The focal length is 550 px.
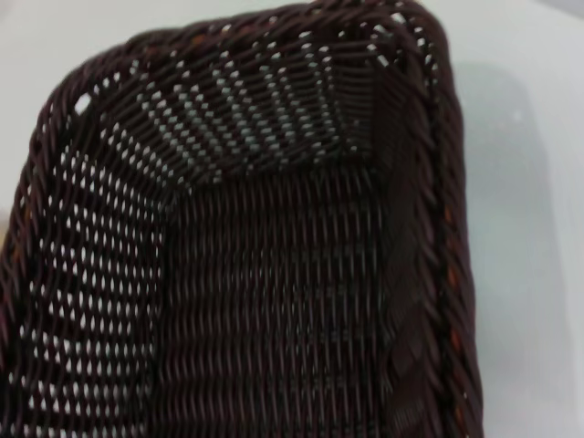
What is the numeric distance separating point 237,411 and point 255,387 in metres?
0.017

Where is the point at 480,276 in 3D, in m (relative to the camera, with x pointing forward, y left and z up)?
(0.311, -0.102, -0.031)

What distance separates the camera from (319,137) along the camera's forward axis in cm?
33.8

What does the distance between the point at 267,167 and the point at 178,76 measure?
0.309 feet

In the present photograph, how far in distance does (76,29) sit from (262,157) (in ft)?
0.868

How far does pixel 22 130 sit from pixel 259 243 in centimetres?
26.4

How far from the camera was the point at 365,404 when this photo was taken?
0.985 ft

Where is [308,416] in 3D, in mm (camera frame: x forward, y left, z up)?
(309, -6, -109)

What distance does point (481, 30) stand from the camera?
369 mm

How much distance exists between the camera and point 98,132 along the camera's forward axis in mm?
314

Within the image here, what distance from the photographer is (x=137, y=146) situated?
0.336 m

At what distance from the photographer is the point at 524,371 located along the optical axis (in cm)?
29.1

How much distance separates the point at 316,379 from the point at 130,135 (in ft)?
0.584

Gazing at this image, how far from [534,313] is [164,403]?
0.723ft

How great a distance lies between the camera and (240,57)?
0.920 ft

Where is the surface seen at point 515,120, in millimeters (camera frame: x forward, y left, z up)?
(335, -130, 60)

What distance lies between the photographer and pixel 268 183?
367 mm

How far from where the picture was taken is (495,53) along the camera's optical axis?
359 millimetres
